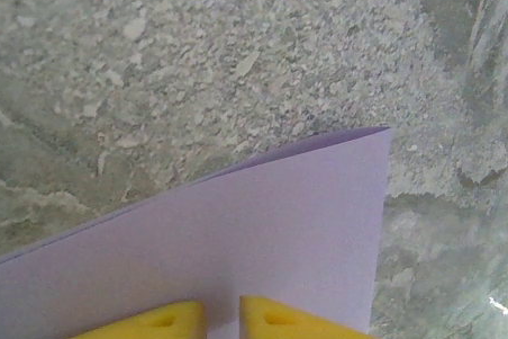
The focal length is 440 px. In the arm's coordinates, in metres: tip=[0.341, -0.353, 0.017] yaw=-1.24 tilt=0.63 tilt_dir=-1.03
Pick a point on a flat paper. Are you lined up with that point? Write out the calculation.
Flat paper: pixel (215, 222)
Where the gripper would land if lowered straight down: (208, 314)
Gap right in the image ≈ 0.000 m
Gap up in the image ≈ 0.022 m
Image right, in the arm's axes = (cos(yaw), sin(yaw)) = (cos(-1.24), sin(-1.24)) = (0.325, -0.946)
Image up, in the arm's axes = (-sin(yaw), cos(yaw)) = (0.946, 0.325)
Move = gap right · image right + gap up · image up = 0.000 · (0.325, -0.946) + 0.022 · (0.946, 0.325) = (0.021, 0.007) m
Target = tip + move = (0.341, -0.353) + (0.021, 0.007) = (0.362, -0.346) m
Length of the move = √(0.021² + 0.007²) = 0.022 m
Lined up (within 0.02 m)? 0.022 ≥ 0.02, so no
